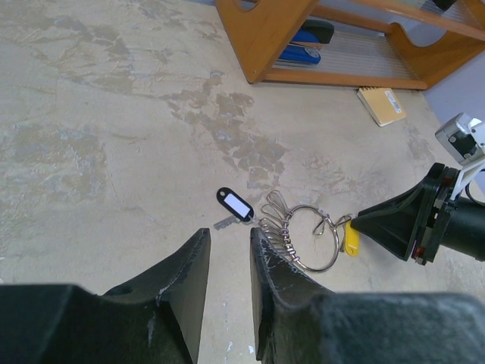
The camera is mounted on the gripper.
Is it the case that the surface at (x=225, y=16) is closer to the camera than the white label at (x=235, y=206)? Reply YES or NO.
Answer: NO
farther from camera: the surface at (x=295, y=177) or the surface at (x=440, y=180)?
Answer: the surface at (x=295, y=177)
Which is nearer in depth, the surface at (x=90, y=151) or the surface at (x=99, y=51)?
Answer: the surface at (x=90, y=151)
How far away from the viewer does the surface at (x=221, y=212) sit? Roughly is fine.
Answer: 32 cm
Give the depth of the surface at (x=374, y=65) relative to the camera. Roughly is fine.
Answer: 63 cm
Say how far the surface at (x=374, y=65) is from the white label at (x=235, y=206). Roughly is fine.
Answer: 50 cm
